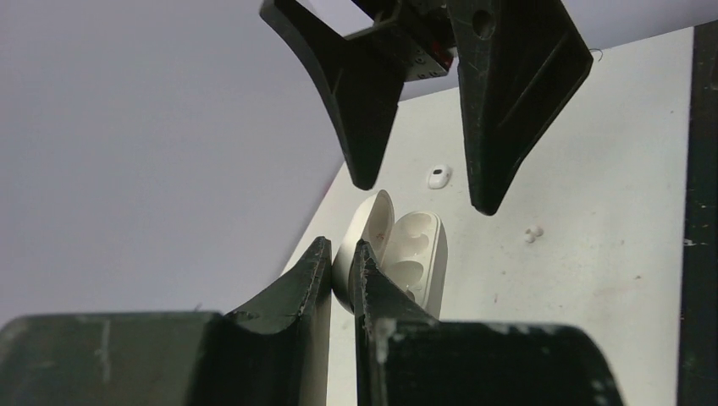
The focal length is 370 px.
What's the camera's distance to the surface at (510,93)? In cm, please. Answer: 14.5
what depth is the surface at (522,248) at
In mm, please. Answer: 533
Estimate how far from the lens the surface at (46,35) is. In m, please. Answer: 0.551
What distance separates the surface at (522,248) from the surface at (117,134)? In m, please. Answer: 0.685
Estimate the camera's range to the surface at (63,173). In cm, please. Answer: 57.0
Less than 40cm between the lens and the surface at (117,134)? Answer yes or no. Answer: No
